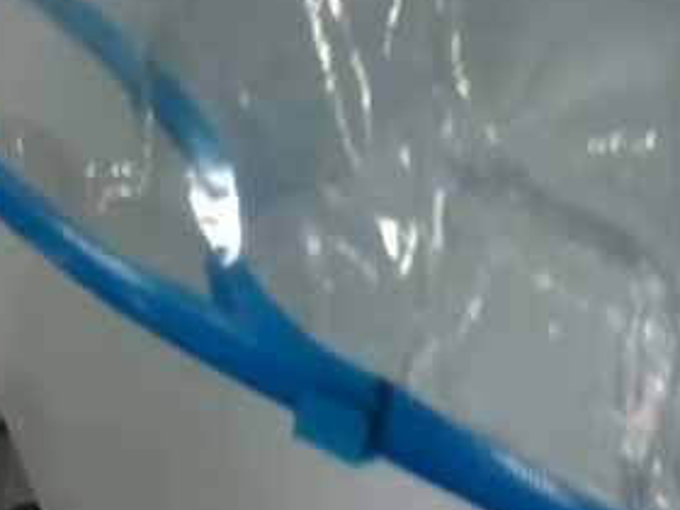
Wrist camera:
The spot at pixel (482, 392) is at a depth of 0.242 metres.
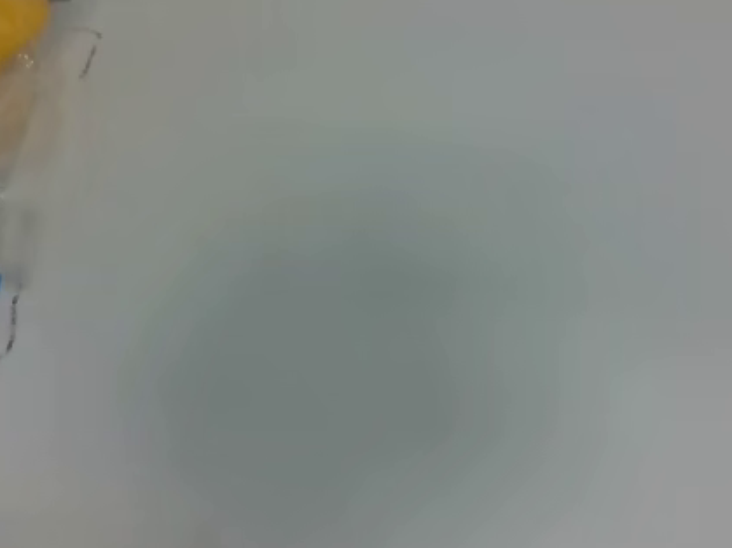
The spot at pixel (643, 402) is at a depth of 0.452 metres.
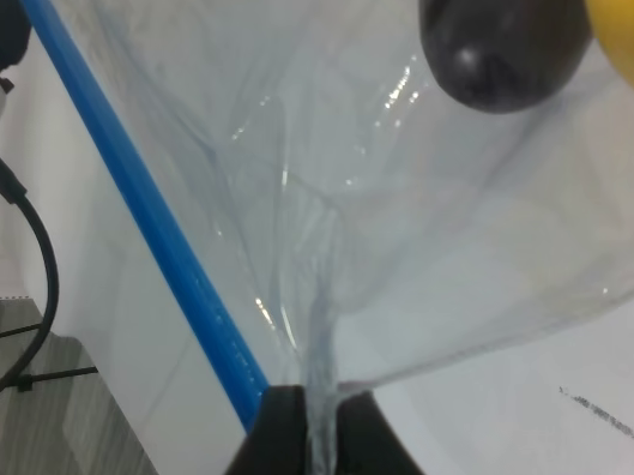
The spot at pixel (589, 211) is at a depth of 0.209 metres.
